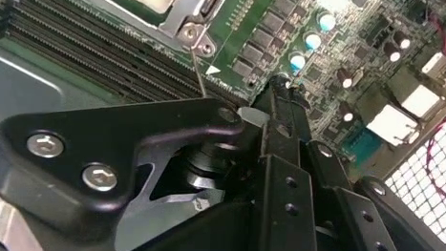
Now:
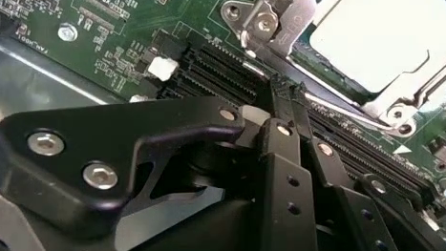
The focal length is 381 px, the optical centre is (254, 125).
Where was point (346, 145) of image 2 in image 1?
[165, 68]
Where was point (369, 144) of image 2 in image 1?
[183, 66]
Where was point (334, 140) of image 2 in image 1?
[152, 63]
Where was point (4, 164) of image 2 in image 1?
on the gripper
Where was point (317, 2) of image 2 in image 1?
out of view
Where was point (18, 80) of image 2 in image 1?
out of view
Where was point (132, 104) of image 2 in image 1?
on the gripper
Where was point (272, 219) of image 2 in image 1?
on the gripper
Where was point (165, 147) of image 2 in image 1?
on the gripper
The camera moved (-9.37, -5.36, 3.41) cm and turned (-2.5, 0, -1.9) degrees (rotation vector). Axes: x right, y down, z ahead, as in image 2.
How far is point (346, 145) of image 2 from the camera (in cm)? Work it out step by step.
In image 1: (165, 68)
Lens distortion: small
Without the rotation = (165, 68) rotated by (2.5, 0, 1.9) degrees = (167, 48)
Disparity in x = 167 - 346 = -179 px
Pixels from centre = 167 - 254 = -87 px
Depth = (focal length * move right - pixels from centre * move ahead) / disparity = (381 * (-9.37) - (-87) * 3.41) / (-179) = (-3569.97 - (-296.67)) / (-179) = -3273.3 / (-179) = 18.3 cm
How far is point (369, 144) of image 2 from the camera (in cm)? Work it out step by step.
In image 1: (183, 66)
Lens distortion: small
Without the rotation = (183, 66) rotated by (2.5, 0, 1.9) degrees = (185, 47)
Disparity in x = 185 - 369 = -184 px
Pixels from centre = 185 - 254 = -69 px
Depth = (focal length * move right - pixels from centre * move ahead) / disparity = (381 * (-9.37) - (-69) * 3.41) / (-184) = (-3569.97 - (-235.29)) / (-184) = -3334.68 / (-184) = 18.1 cm
